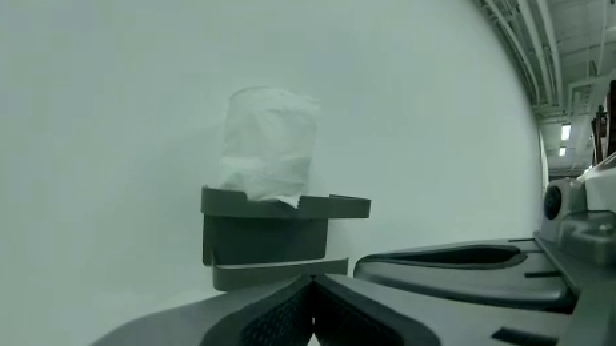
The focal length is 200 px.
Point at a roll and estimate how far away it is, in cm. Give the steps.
Pixel: (268, 145)
Edges: (257, 199), (278, 87)
Size in pixels = sqrt((278 - 257)^2 + (199 - 87)^2) = 114 px
Physical size: about 9.5 cm
Depth = focal length * physical size / size in pixels = 200 * 9.5 / 114 = 16.7 cm
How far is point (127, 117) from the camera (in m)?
0.18
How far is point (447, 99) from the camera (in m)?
0.48
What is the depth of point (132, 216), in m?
0.18
